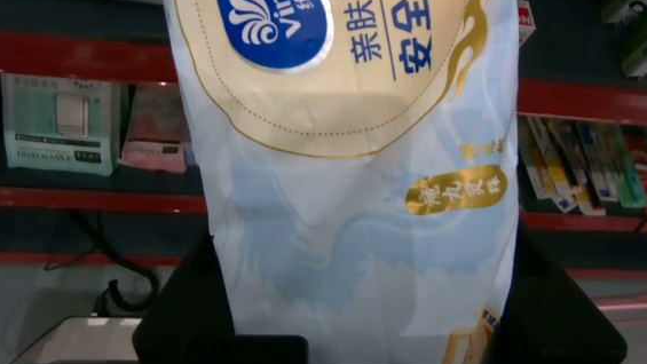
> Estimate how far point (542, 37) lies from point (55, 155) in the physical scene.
773 mm
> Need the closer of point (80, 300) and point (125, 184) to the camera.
Point (125, 184)
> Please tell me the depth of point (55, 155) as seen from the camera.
670 mm
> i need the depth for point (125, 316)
1015 mm
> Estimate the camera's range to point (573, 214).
796 mm
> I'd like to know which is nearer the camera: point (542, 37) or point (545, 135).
Point (542, 37)
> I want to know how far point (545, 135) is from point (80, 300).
1251 mm
